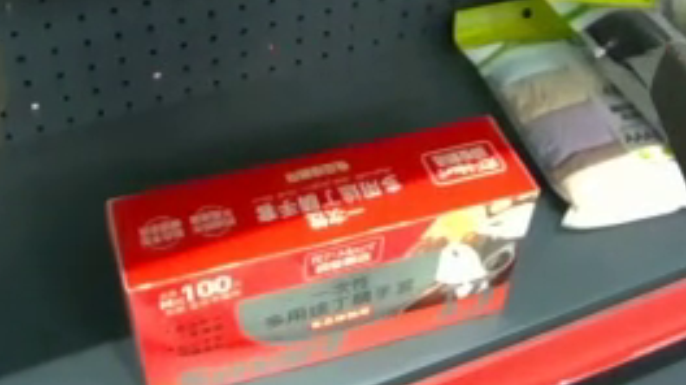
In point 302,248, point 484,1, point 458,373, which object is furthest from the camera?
point 484,1

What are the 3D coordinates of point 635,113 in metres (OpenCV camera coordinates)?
(0.216, -0.061, 0.659)

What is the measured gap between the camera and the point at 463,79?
74.3 centimetres

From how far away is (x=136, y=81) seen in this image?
2.241 ft

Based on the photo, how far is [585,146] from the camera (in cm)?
64.6

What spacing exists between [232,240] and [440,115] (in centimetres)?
29.8

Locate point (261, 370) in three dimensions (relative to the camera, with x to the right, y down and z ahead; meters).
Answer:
(-0.052, 0.108, 0.534)

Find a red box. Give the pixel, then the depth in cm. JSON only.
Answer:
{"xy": [323, 261], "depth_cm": 47.3}

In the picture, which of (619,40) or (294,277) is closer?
(294,277)

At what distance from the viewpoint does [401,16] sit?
747 millimetres

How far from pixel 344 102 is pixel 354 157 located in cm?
21.8

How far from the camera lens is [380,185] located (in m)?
0.490

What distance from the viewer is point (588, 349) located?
0.604 m

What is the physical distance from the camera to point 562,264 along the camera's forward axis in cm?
61.3

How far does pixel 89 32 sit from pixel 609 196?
39.9cm

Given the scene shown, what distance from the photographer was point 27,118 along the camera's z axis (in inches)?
26.00

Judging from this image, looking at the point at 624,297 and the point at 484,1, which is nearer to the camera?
the point at 624,297

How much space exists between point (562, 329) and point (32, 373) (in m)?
0.345
